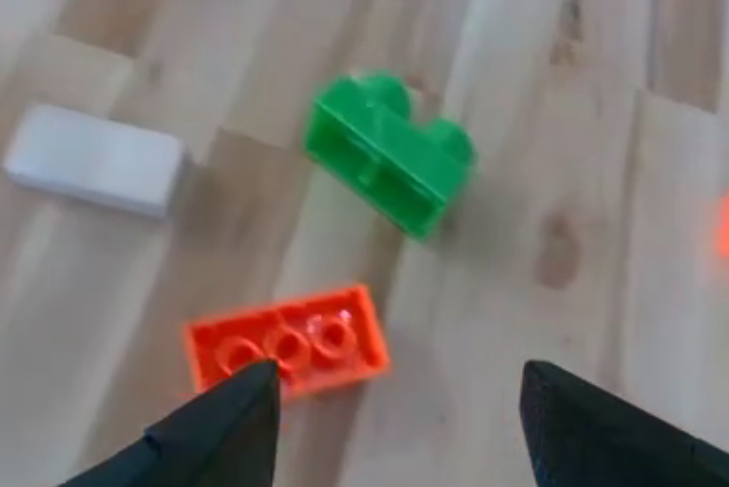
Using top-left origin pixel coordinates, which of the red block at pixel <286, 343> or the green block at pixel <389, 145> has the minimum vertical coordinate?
The green block
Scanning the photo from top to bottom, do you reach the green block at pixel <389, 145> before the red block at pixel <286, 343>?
Yes
